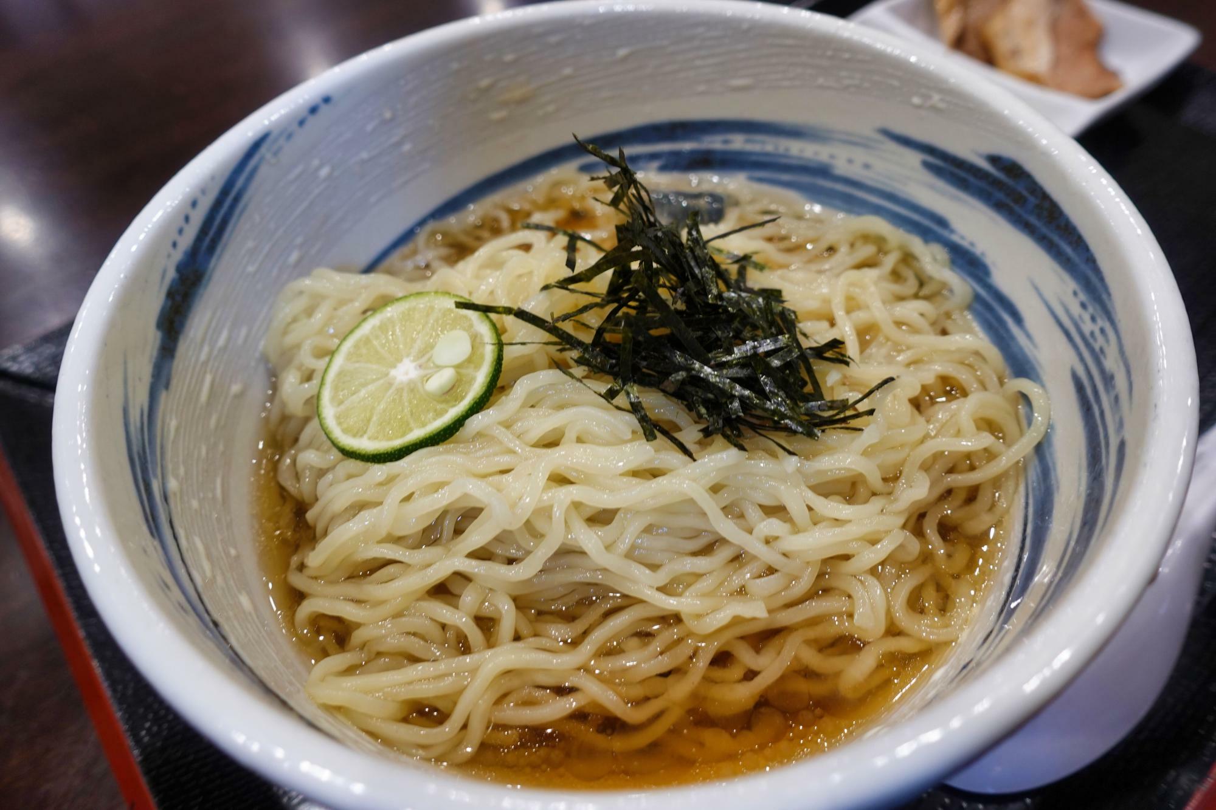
width check, the lime slice at pixel (408, 377) vs 2 cm: is it wider
Answer yes or no. Answer: Yes.
